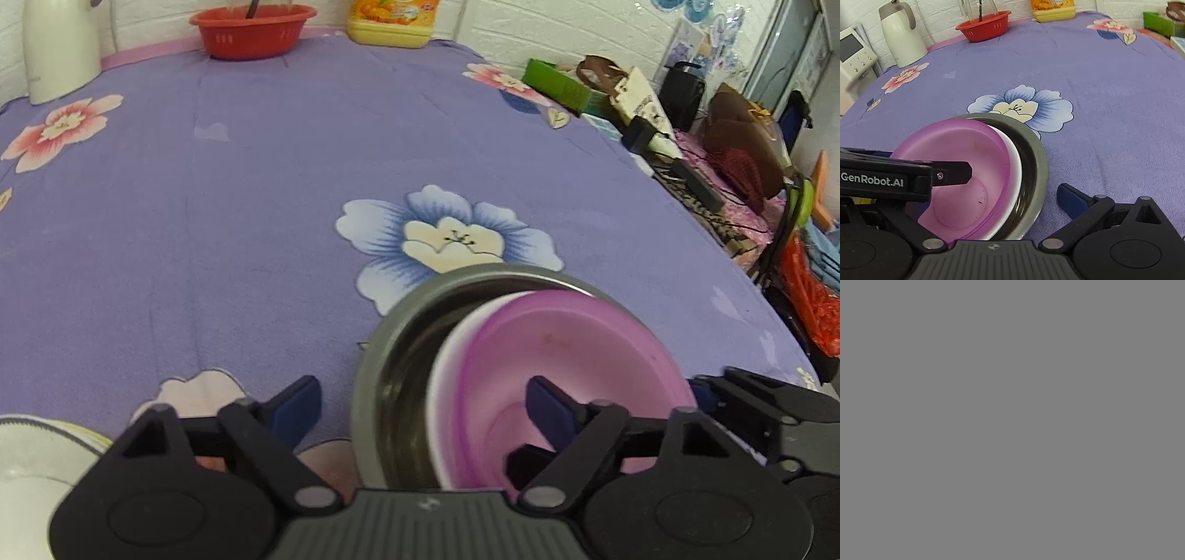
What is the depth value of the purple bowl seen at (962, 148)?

14.6 centimeters

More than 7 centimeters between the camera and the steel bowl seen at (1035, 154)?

yep

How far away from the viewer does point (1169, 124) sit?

16.9 centimeters

